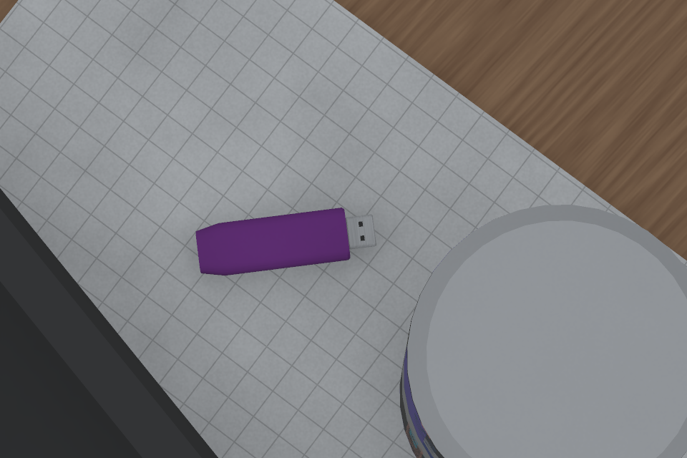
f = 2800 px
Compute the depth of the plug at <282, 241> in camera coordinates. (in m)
0.71 metres
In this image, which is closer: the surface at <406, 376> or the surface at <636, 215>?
the surface at <406, 376>
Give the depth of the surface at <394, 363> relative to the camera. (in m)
0.71 metres
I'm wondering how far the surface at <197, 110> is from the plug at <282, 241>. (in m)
0.04 metres
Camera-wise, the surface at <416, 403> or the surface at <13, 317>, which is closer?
the surface at <416, 403>
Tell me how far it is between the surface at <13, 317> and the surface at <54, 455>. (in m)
0.04 metres
